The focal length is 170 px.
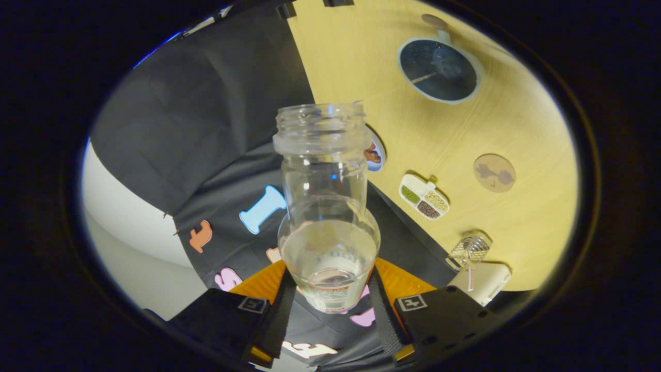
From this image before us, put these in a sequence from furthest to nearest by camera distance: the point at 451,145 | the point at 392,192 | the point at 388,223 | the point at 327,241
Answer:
the point at 388,223, the point at 392,192, the point at 451,145, the point at 327,241

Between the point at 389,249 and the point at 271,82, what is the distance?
106.8cm

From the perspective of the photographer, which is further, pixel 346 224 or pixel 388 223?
pixel 388 223

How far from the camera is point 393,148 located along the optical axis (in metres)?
0.404

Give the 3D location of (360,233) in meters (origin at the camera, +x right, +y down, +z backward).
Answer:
(0.013, 0.025, -0.085)

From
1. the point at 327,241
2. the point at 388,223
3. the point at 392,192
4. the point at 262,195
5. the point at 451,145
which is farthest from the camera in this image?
the point at 262,195

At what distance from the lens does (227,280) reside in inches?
30.48

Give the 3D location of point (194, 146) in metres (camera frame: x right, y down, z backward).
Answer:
(-0.784, -0.293, -0.672)

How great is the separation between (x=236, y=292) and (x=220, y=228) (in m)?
1.072

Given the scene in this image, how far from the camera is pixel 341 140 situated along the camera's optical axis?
0.208 ft

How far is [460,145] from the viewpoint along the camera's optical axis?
22.6cm

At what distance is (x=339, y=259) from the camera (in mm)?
81

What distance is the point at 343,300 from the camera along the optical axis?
100mm

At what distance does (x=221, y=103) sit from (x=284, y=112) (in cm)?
86.5

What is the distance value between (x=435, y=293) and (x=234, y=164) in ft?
3.923

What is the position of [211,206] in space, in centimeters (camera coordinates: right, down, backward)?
(-84.5, 11.3, -94.2)

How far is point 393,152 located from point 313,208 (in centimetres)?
40.1

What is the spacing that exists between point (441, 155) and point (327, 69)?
37.1 centimetres

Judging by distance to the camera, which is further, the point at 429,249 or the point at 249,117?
the point at 249,117

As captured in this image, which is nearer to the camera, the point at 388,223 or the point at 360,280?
the point at 360,280

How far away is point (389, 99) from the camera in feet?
0.929

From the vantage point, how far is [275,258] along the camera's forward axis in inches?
29.25

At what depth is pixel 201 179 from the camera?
903 mm
